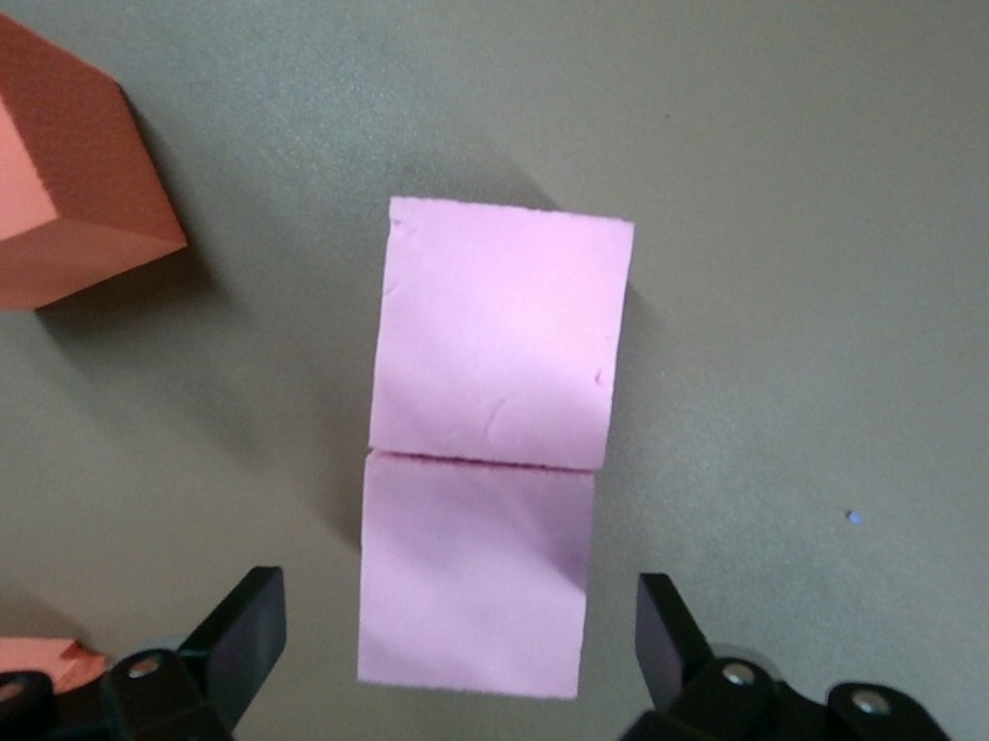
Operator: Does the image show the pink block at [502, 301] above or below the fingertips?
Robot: The pink block at [502, 301] appears above the fingertips in the image.
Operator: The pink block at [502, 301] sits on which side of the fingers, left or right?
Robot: Hmm, right.
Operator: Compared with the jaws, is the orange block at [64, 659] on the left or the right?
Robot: My answer: left.
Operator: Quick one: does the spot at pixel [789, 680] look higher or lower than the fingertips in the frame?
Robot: In the frame, the spot at pixel [789, 680] appears lower than the fingertips.
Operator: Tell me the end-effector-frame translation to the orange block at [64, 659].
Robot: Go 14.6cm to the left, 4.3cm down and 4.5cm forward.
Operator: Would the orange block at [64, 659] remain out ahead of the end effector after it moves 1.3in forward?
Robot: yes
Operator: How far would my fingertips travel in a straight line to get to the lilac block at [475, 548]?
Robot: It's 2.0cm.
